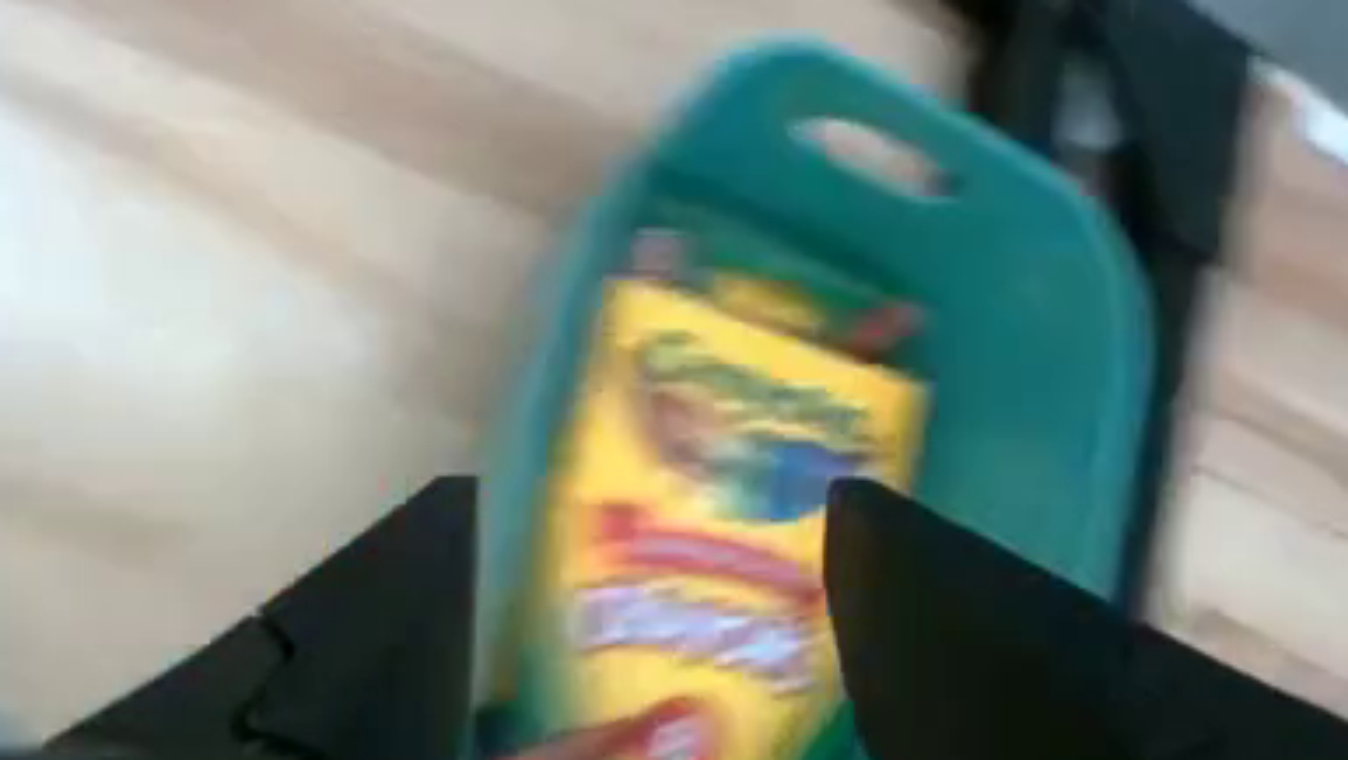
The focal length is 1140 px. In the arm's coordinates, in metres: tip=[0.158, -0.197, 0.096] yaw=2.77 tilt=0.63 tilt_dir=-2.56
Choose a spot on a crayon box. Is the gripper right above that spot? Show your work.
Crayon box: at (730, 534)
Spot straight below the gripper: (368, 508)
Gap right in the image ≈ 0.062 m
Gap up in the image ≈ -0.005 m
Image right, in the arm's axes = (cos(yaw), sin(yaw)) = (cos(2.77), sin(2.77)) = (-0.932, 0.363)
Image up, in the arm's axes = (-sin(yaw), cos(yaw)) = (-0.363, -0.932)
Move = gap right * image right + gap up * image up = 0.062 * (-0.932, 0.363) + (-0.005) * (-0.363, -0.932) = (-0.056, 0.027) m
Target = tip + move = (0.158, -0.197) + (-0.056, 0.027) = (0.102, -0.170) m
Length of the move = sqrt((-0.056)^2 + 0.027^2) = 0.062 m
Lined up (within 0.02 m)? 0.062 >= 0.02, so no
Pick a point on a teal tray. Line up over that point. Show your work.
Teal tray: at (1020, 288)
Spot straight below the gripper: (368, 508)
Gap right in the image ≈ 0.118 m
Gap up in the image ≈ 0.043 m
Image right, in the arm's axes = (cos(yaw), sin(yaw)) = (cos(2.77), sin(2.77)) = (-0.932, 0.363)
Image up, in the arm's axes = (-sin(yaw), cos(yaw)) = (-0.363, -0.932)
Move = gap right * image right + gap up * image up = 0.118 * (-0.932, 0.363) + 0.043 * (-0.363, -0.932) = (-0.126, 0.003) m
Target = tip + move = (0.158, -0.197) + (-0.126, 0.003) = (0.032, -0.194) m
Length of the move = sqrt((-0.126)^2 + 0.003^2) = 0.126 m
Lined up before the move (within 0.02 m)? 0.126 >= 0.02, so no
